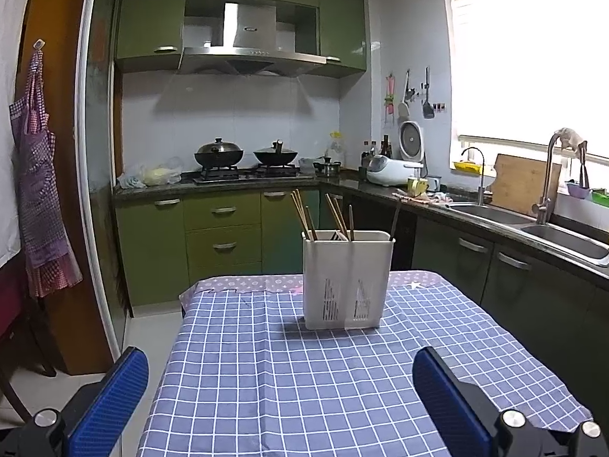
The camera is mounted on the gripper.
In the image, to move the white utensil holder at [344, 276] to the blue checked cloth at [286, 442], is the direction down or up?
down

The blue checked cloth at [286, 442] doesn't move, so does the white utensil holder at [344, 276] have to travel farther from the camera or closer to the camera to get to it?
closer

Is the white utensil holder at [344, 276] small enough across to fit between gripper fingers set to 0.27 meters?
yes

